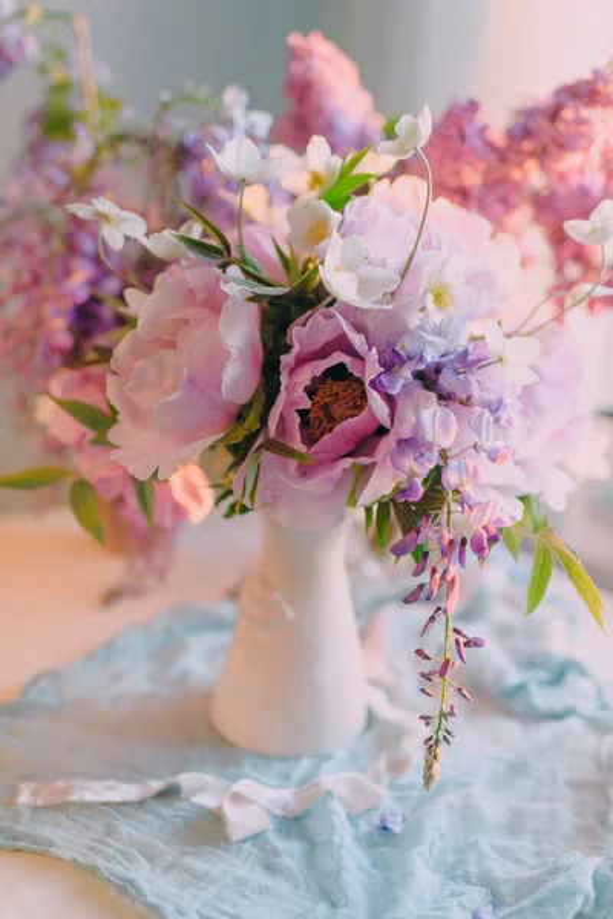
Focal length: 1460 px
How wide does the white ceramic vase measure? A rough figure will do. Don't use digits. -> Nine centimetres
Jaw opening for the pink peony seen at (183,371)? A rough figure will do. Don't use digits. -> Eight centimetres
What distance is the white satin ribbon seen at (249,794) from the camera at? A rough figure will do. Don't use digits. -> Ninety-three centimetres
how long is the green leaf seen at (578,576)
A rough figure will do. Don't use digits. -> Seven centimetres
